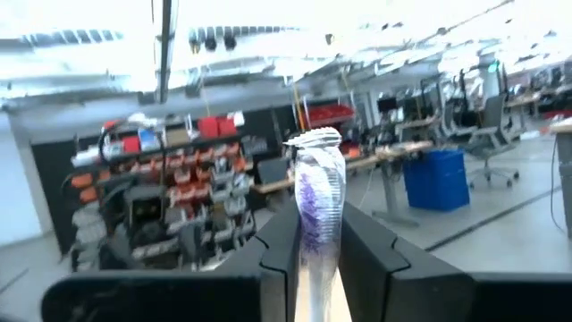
Input: Please tell me whether the wrapped toothbrush at (319, 210) or point (85, 95) is farther from the camera.
Output: Point (85, 95) lies farther out.
Input: Please tell me whether point (120, 260) or point (285, 175) is farther from the camera.
Output: Point (285, 175) lies farther out.
Input: Please tell me whether point (410, 155) or point (6, 248) is farther from the camera.
Output: Point (6, 248) lies farther out.
Input: Depth of point (369, 49) from the viewer? Roughly is fine.
Output: Approximately 496cm.
Input: How far do you reckon the wrapped toothbrush at (319, 210) is from point (6, 248)? Roughly is fine.
Output: 636cm or so.
Input: I want to know how far point (125, 112) is from the camera. Roughly is fine.
Output: It's about 448cm away.
